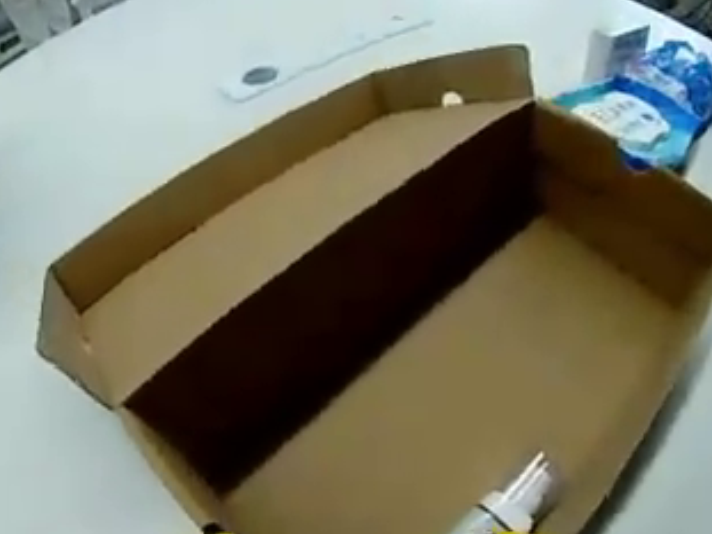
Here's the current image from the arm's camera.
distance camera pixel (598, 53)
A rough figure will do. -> ~0.45m.
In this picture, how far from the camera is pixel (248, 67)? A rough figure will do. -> ~0.51m.
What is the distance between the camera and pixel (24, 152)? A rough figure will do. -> ~0.47m.
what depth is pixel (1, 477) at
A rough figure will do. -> ~0.23m.
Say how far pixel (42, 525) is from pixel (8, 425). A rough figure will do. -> ~0.08m.
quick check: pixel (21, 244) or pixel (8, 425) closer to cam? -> Pixel (8, 425).
